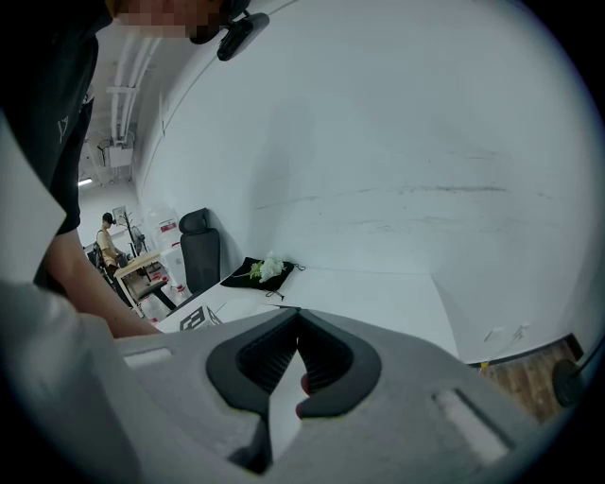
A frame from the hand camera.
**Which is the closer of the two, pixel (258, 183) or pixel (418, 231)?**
pixel (418, 231)

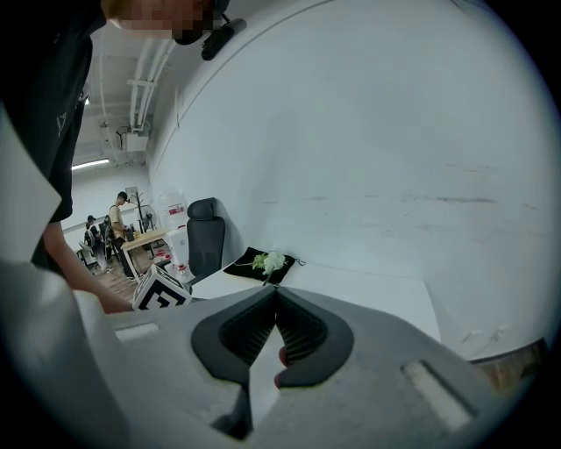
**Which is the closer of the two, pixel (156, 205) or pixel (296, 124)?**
pixel (296, 124)

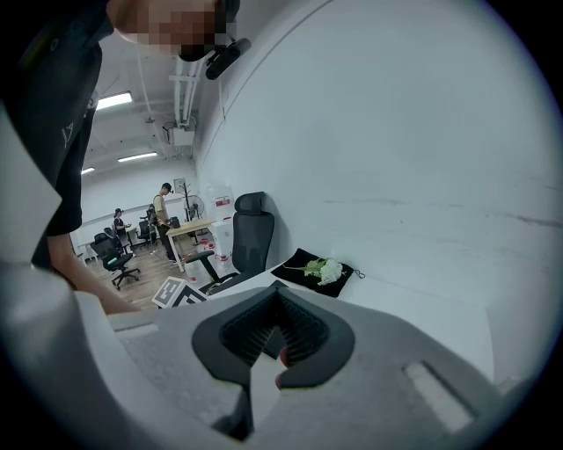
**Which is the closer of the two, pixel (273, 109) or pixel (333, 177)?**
pixel (333, 177)

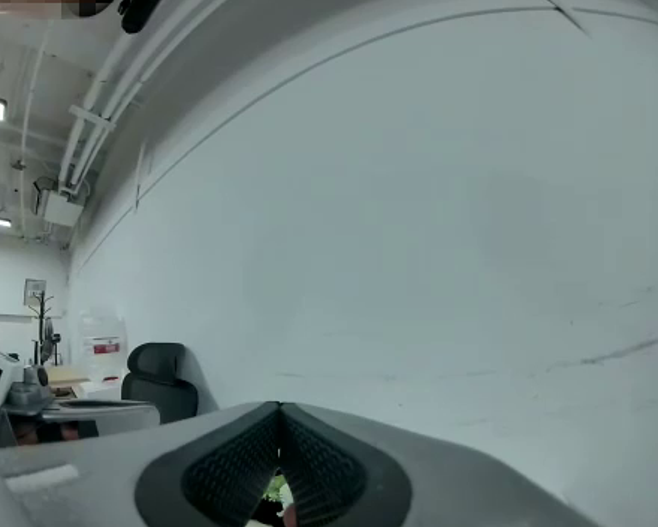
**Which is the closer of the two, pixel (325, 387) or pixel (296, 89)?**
pixel (325, 387)

